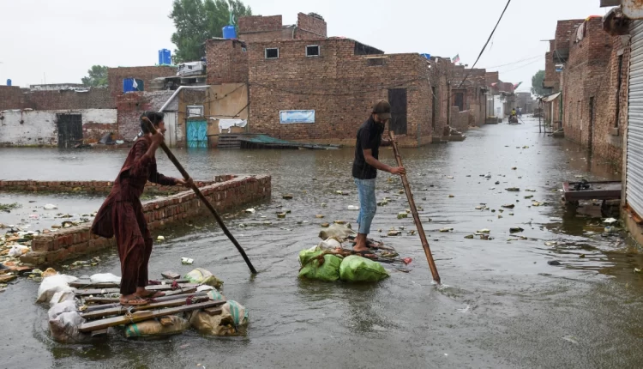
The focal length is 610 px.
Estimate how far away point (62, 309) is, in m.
4.754
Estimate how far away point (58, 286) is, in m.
5.574
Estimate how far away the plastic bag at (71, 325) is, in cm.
461.7
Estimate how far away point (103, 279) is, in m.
5.801
